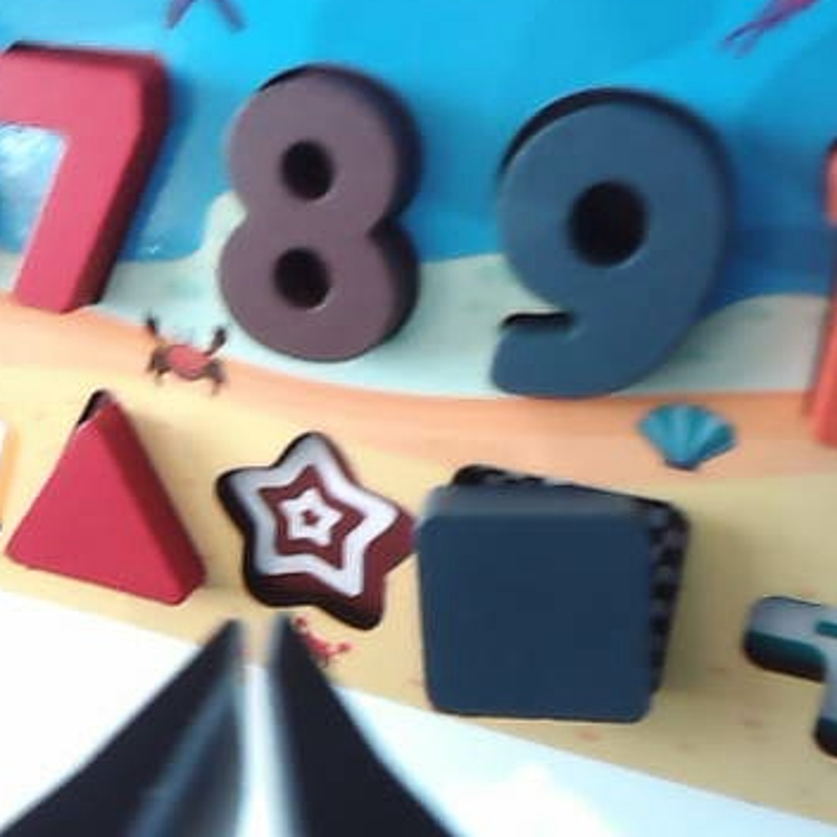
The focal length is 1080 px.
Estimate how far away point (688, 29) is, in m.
0.127
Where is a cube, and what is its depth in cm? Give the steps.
Position in the image: (543, 598)
Endpoints: (419, 583), (670, 619)
Size in pixels = √((670 − 419)² + (619 − 583)²) = 254 px
Actual size ≈ 3.7 cm
Distance from the camera = focal length × actual size / size in pixels = 1080 × 3.7 / 254 = 15.7 cm
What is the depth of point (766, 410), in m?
0.139
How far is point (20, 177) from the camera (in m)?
0.166
